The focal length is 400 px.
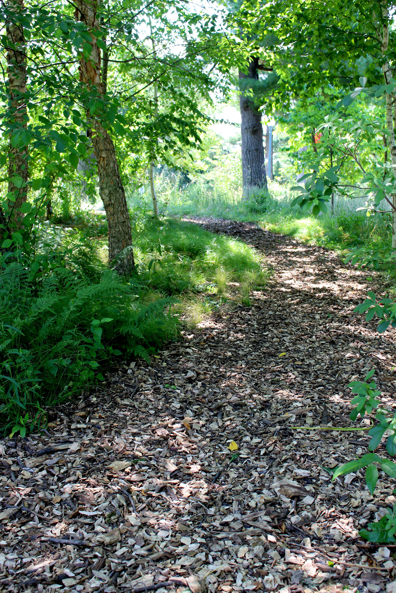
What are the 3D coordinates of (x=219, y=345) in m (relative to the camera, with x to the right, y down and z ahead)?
(0.19, 0.43, 3.52)

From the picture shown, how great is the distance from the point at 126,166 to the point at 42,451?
5.60m

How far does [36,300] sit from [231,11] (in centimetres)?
963

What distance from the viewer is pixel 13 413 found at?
2.30 meters

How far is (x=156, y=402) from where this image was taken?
8.75 ft

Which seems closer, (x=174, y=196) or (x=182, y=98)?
(x=182, y=98)

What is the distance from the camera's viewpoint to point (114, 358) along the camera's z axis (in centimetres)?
311

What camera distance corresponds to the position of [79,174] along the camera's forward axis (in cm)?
692

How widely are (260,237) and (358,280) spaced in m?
3.06

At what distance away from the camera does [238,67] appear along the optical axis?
5.06 m

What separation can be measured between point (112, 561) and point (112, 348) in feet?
5.21

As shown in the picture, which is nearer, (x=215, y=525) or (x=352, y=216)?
(x=215, y=525)

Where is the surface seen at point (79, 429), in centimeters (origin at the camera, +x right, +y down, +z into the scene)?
(-69, 78, 234)

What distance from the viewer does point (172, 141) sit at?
468cm

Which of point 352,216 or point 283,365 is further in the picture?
point 352,216

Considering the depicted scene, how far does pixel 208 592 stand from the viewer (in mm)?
1432

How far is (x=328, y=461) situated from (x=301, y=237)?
6148 mm

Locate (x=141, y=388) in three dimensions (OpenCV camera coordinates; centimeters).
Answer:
(-40, 65, 280)

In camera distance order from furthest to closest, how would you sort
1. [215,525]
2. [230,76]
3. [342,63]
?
1. [230,76]
2. [342,63]
3. [215,525]

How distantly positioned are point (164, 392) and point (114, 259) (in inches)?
71.3

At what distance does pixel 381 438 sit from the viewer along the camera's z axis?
1329 millimetres

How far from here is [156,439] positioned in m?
2.31

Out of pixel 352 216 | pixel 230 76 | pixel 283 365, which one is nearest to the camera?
pixel 283 365
